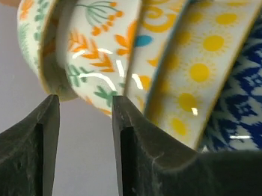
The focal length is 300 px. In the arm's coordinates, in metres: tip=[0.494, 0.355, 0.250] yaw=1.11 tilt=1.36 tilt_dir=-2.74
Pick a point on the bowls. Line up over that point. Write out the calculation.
Bowls: pixel (106, 44)
Where the gripper would land: (145, 94)
Error right in the picture ≈ -0.020 m
Error up in the picture ≈ 0.026 m
Picture right, in the arm's axes = (cos(yaw), sin(yaw)) = (cos(1.11), sin(1.11)) = (0.445, 0.896)
Picture up, in the arm's axes = (-sin(yaw), cos(yaw)) = (-0.896, 0.445)
Move = error right * picture right + error up * picture up = -0.020 * (0.445, 0.896) + 0.026 * (-0.896, 0.445) = (-0.032, -0.006) m
New position = tip + move = (0.494, 0.355) + (-0.032, -0.006) = (0.462, 0.349) m
Length of the move = sqrt((-0.032)^2 + (-0.006)^2) = 0.033 m
Lined up before the move (within 0.02 m)? 0.033 >= 0.02, so no
